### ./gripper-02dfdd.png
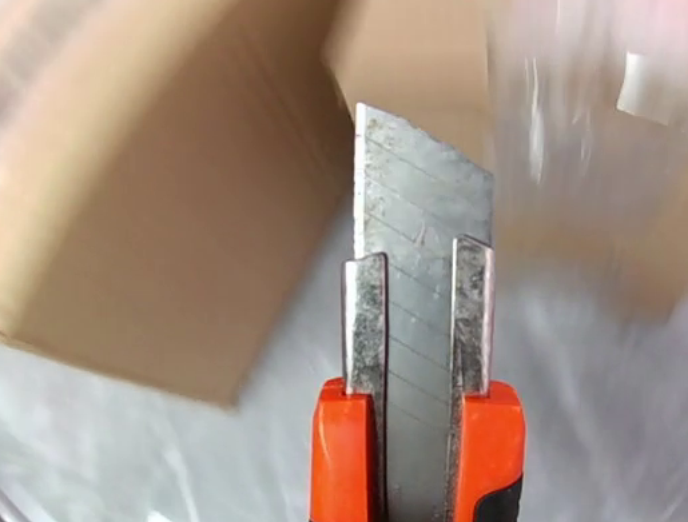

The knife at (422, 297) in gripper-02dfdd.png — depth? about 73 mm
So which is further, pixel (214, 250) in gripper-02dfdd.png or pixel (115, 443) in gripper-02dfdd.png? pixel (115, 443) in gripper-02dfdd.png
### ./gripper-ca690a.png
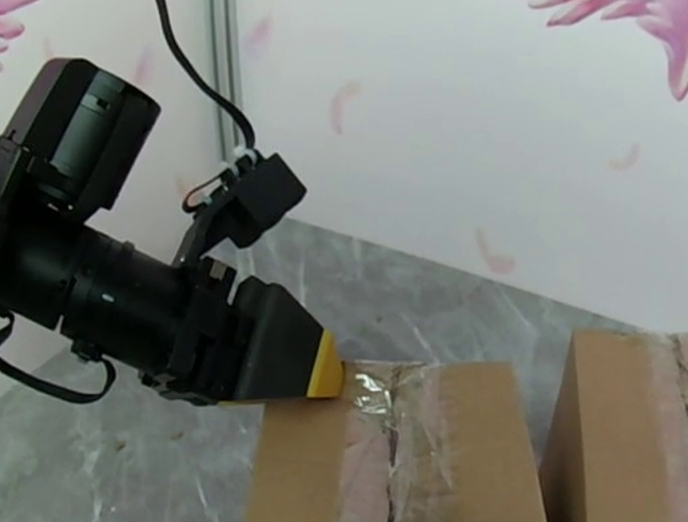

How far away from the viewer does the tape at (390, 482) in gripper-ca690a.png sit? about 233 mm
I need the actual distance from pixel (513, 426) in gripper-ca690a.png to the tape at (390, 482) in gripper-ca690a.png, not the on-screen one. about 67 mm
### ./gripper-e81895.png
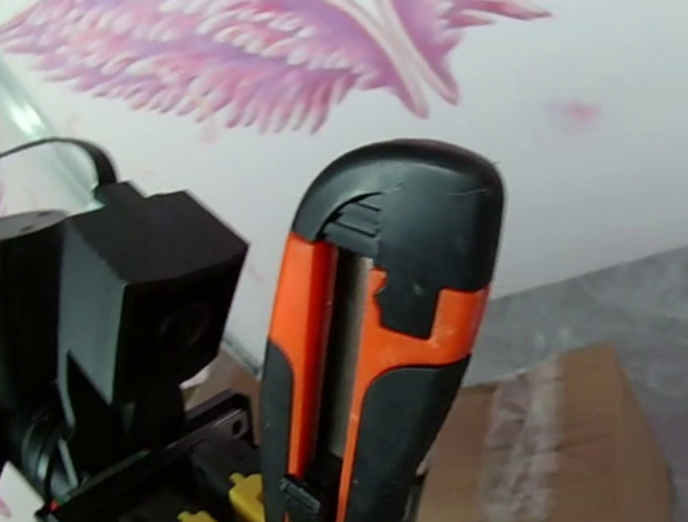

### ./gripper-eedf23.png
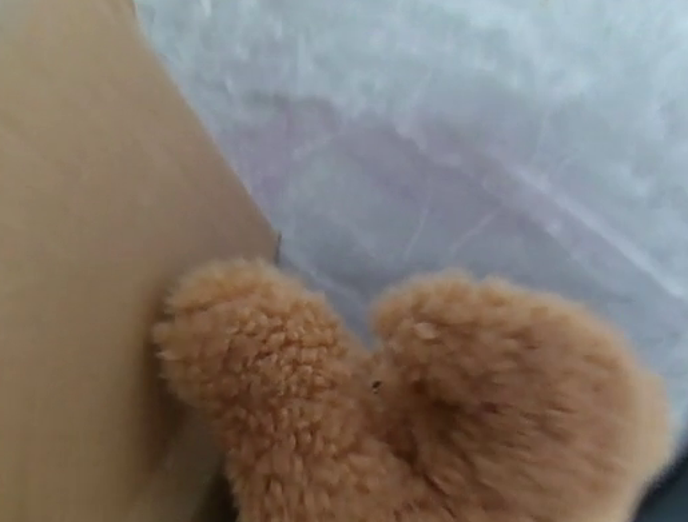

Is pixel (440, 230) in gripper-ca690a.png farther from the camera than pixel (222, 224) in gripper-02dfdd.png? yep
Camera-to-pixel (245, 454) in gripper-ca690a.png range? about 452 mm
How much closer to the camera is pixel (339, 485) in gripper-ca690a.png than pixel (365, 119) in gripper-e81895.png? 421 mm
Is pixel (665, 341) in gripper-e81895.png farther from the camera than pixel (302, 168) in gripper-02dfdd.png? yep
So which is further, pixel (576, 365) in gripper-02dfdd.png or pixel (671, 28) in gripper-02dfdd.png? pixel (576, 365) in gripper-02dfdd.png
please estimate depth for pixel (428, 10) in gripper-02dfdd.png about 135 mm
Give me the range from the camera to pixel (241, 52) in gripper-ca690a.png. about 753 mm
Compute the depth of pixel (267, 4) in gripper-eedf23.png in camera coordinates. about 328 mm
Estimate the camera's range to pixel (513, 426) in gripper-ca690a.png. about 254 mm
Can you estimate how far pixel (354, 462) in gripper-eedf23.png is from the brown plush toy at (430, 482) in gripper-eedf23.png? about 19 mm
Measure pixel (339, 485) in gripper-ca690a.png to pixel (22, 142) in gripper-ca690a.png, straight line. about 211 mm
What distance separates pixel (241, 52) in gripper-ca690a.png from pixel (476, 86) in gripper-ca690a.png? about 352 mm
